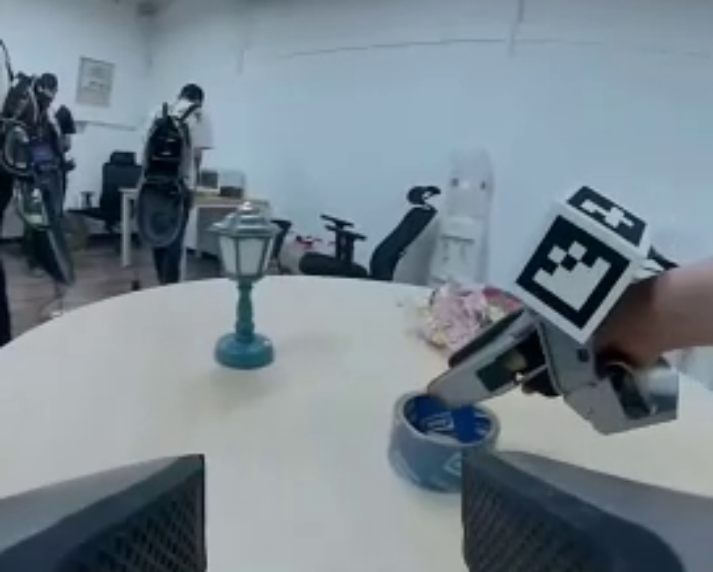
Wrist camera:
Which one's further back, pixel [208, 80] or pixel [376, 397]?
pixel [208, 80]
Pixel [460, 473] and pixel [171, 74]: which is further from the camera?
pixel [171, 74]
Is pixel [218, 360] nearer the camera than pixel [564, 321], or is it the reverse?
pixel [564, 321]
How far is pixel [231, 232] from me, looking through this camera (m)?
0.411
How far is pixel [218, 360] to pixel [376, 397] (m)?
0.192
